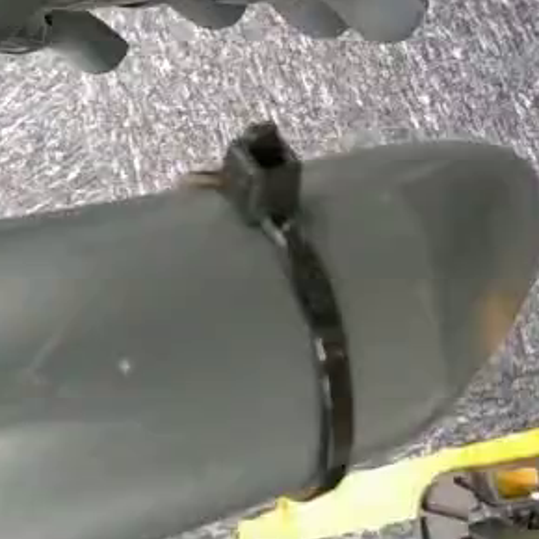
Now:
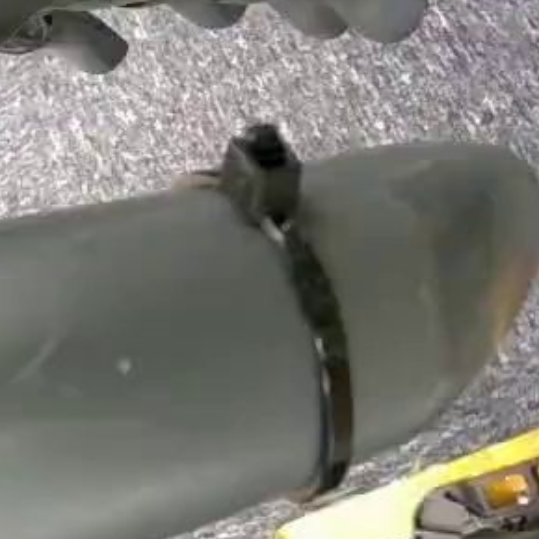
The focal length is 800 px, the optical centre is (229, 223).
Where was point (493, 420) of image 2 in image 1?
[511, 411]
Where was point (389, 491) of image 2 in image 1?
[397, 469]
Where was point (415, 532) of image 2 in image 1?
[420, 512]
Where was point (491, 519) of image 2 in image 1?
[500, 509]
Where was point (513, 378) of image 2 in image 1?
[537, 370]
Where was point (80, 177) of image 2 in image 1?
[110, 123]
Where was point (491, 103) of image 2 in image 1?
out of view
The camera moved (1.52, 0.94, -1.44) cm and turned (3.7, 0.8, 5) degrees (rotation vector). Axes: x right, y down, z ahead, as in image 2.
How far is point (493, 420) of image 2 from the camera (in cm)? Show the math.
Same point in image 1: (511, 411)
Lens distortion: small
Without the rotation = (511, 411) rotated by (-3.7, -0.8, -5) degrees = (521, 440)
Disparity in x = 521 - 493 = 28 px
Pixels from centre = 521 - 229 = 292 px
Depth = (focal length · move right - pixels from centre · move ahead) / disparity = (800 · 1.52 - 292 · (-1.44)) / 28 = (1216 - (-420.48)) / 28 = 1636.48 / 28 = 58.4 cm
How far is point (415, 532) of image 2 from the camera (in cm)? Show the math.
Same point in image 1: (420, 512)
Lens distortion: small
Without the rotation = (420, 512) rotated by (-3.7, -0.8, -5) degrees = (440, 553)
Disparity in x = 440 - 415 = 25 px
Pixels from centre = 440 - 229 = 211 px
Depth = (focal length · move right - pixels from centre · move ahead) / disparity = (800 · 1.52 - 211 · (-1.44)) / 25 = (1216 - (-303.84)) / 25 = 1519.84 / 25 = 60.8 cm
